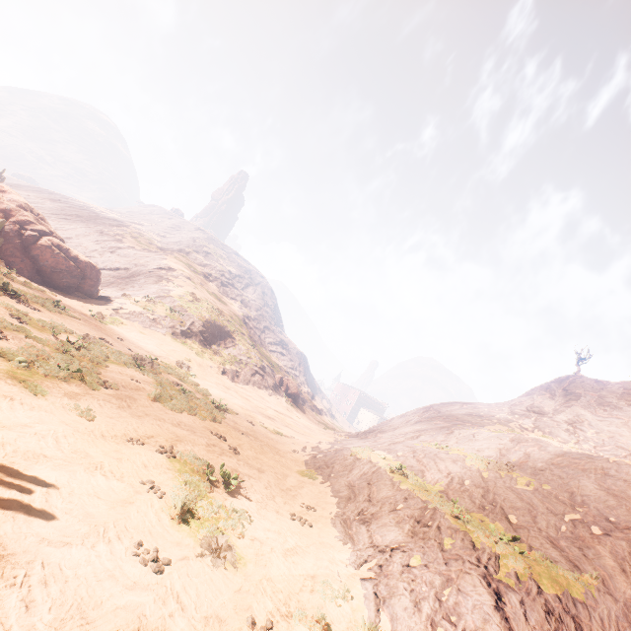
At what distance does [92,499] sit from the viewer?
5.75 meters

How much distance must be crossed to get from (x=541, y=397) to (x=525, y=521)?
31763mm

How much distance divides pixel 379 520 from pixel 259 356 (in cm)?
3427

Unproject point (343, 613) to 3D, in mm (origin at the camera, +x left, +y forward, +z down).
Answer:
(-586, 6582, 6222)

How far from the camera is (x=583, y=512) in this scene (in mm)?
11875

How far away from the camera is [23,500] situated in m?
4.89

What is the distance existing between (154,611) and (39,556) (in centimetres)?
170

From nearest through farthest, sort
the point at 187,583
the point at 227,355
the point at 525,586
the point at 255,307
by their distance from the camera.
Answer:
1. the point at 187,583
2. the point at 525,586
3. the point at 227,355
4. the point at 255,307

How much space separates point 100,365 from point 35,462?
8745mm

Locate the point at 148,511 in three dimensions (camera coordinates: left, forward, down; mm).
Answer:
(3344, 6312, 3916)

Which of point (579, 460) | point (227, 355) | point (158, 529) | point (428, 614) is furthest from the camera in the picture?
point (227, 355)

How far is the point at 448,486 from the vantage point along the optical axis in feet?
45.3

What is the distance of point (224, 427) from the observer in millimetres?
15445

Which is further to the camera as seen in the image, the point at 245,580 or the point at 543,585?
the point at 543,585

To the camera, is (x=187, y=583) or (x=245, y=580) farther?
(x=245, y=580)

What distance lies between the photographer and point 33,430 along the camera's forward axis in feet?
21.9

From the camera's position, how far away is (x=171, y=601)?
4.66 m

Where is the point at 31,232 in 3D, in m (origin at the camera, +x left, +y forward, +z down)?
(20.96, 23.25, -6.14)

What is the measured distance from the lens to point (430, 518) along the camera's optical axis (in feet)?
32.8

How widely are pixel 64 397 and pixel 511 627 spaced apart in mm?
12190

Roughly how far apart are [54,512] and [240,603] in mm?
3404

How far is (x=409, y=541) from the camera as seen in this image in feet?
30.0

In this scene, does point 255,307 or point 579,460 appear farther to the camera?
point 255,307
